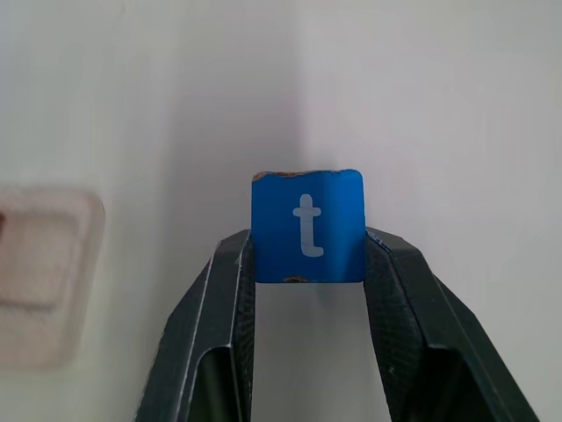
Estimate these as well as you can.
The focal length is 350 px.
Please report the distance between the lens and the spot at (225, 260). Give it in meters. Format: JSON

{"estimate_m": 0.076}

Measure the spot at (102, 367) to the spot at (290, 120), straight line. Give it in meters. Format: JSON

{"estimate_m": 0.104}

Distance from camera: which is greater, the spot at (233, 329) or the spot at (262, 149)? Format: JSON

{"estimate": "spot at (262, 149)"}

Can you tell how far the spot at (102, 367) is from the camera? Give it in meters. Format: JSON

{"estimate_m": 0.107}

Which lies at a shorter distance from the camera: the spot at (257, 279) or the spot at (96, 262)? Format: JSON

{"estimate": "spot at (257, 279)"}

